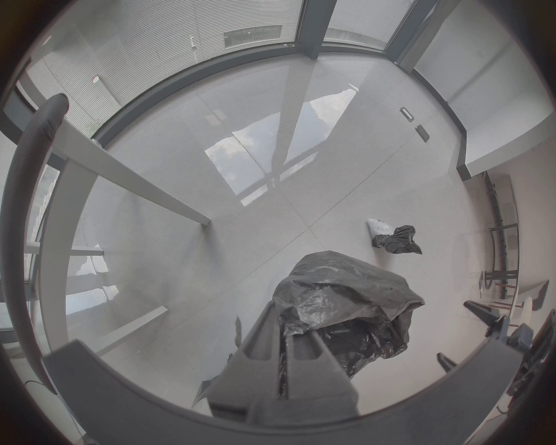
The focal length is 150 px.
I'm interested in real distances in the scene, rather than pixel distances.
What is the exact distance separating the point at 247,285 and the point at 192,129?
601 mm

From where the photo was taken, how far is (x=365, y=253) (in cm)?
47.4

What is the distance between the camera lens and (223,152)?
475mm

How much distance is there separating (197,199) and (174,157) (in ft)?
0.67

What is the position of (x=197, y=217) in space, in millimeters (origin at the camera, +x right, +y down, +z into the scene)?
(-205, -13, 353)

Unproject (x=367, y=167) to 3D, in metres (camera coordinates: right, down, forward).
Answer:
(0.368, -0.226, 0.536)

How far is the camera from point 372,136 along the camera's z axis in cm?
57.3

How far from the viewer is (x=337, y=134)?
1.786 feet

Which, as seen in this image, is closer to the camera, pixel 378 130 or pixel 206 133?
pixel 206 133

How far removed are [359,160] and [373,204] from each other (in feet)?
0.61

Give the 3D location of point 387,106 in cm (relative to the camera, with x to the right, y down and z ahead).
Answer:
(68.3, -72.4, 64.9)

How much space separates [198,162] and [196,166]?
1.3 cm

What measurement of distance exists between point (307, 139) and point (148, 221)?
639 mm

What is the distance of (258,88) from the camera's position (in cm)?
54.2

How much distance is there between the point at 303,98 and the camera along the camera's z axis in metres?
0.56

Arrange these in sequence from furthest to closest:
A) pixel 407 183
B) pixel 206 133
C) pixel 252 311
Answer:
1. pixel 407 183
2. pixel 206 133
3. pixel 252 311

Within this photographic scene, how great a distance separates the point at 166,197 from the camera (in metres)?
0.21

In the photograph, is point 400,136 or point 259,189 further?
point 400,136

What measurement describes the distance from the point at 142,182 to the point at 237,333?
0.46 metres

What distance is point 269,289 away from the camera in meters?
0.43

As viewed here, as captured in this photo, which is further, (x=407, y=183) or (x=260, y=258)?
(x=407, y=183)

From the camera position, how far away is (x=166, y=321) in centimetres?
36.6

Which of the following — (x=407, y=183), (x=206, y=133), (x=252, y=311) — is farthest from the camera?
(x=407, y=183)
